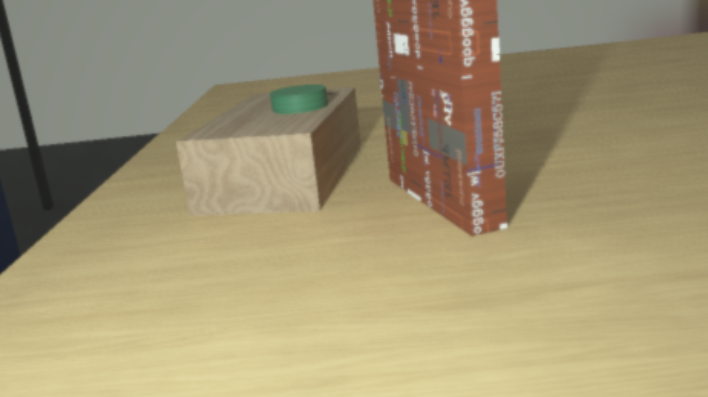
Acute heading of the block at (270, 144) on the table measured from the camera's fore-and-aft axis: 13 degrees
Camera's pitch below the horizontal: 19 degrees
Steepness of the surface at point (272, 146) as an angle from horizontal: 90 degrees
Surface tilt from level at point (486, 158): 90 degrees
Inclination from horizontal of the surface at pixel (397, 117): 90 degrees
